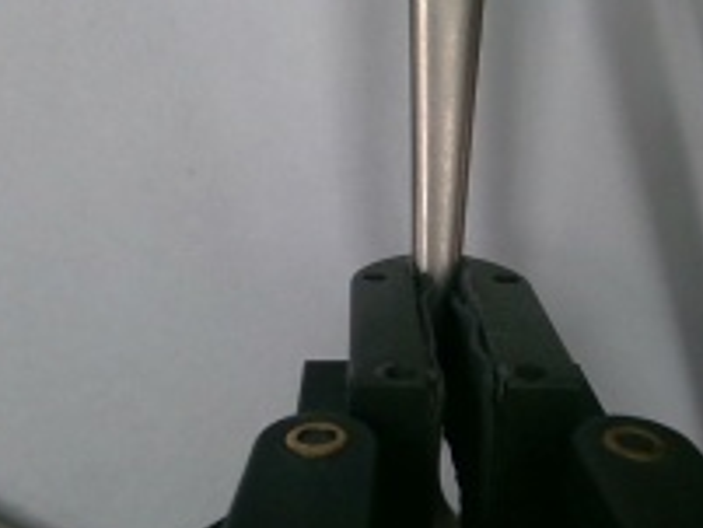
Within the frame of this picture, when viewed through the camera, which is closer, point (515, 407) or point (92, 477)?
point (515, 407)

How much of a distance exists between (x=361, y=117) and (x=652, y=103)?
4.6cm

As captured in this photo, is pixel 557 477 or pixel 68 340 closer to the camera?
pixel 557 477

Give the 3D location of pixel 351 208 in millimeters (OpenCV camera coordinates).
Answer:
(0, -9, 123)

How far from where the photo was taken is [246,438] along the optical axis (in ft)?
0.41

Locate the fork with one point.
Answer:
(442, 54)

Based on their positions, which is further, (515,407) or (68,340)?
(68,340)

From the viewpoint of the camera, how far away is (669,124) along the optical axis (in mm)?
121

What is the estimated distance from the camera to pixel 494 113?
0.12 m

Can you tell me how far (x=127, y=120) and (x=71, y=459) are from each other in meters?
0.06

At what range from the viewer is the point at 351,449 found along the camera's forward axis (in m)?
0.07

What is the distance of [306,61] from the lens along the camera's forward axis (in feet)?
0.40

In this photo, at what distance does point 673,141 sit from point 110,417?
10.2 centimetres

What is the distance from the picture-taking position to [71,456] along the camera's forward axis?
4.99 inches

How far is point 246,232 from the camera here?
12.3 centimetres

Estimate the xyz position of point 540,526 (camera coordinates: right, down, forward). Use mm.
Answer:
(19, 26, 75)

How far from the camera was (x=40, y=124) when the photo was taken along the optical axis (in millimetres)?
123

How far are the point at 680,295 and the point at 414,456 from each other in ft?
0.23
